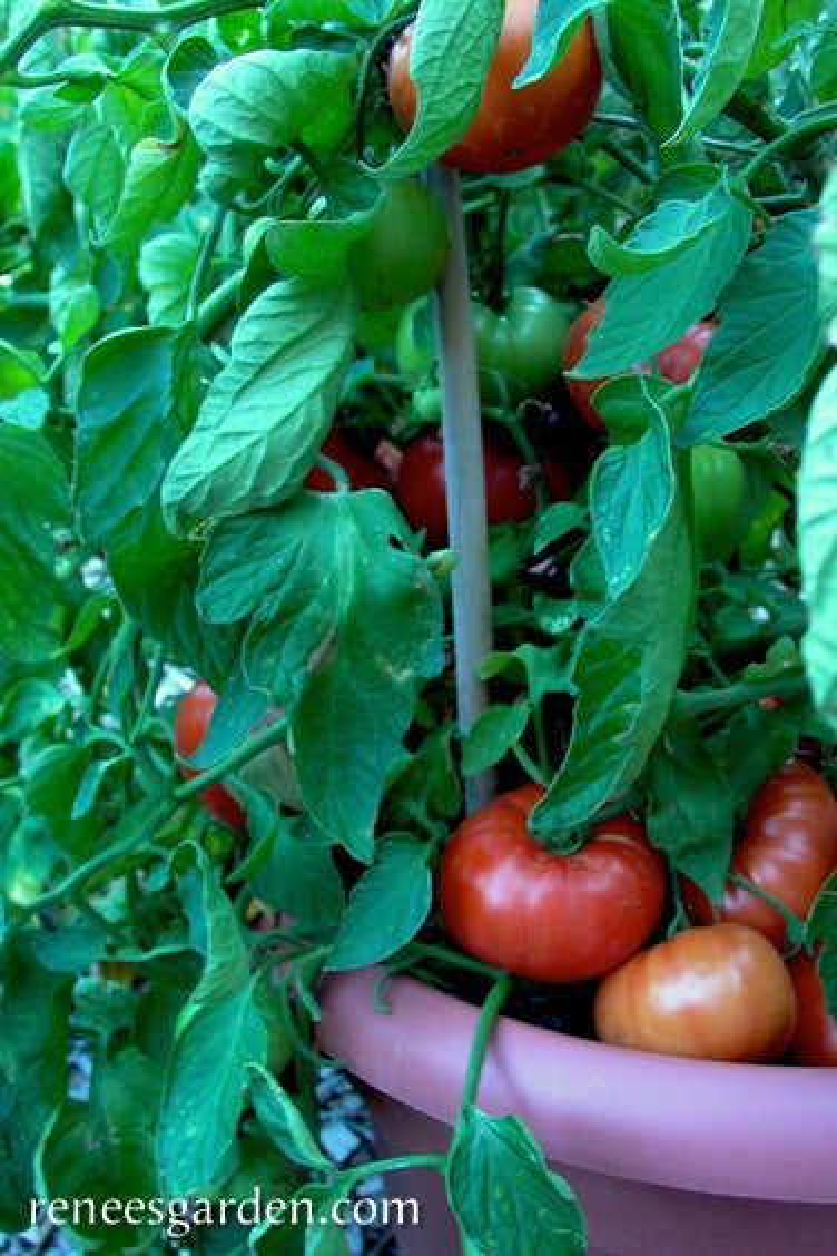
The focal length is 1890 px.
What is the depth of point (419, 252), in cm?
67.9
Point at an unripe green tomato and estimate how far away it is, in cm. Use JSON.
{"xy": [399, 248], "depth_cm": 67.2}
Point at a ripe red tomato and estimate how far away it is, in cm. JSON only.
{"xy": [548, 894], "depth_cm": 74.2}
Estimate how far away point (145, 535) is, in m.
0.714
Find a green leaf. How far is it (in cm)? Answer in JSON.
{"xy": [626, 671], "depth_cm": 66.7}
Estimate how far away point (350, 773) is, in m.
0.667
